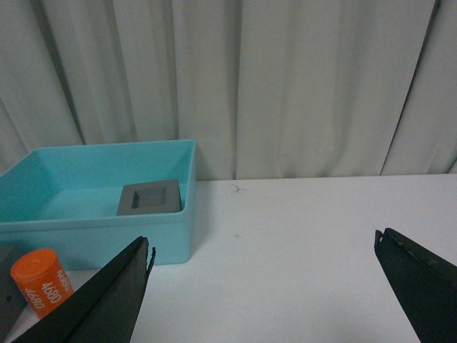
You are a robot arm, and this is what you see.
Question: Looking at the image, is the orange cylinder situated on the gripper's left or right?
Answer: left

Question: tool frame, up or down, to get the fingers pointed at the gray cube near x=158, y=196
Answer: down

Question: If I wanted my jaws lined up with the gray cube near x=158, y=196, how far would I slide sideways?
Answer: left 4.8 in

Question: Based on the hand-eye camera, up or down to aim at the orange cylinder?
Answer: down

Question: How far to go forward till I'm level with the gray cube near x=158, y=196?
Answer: 11.7 in

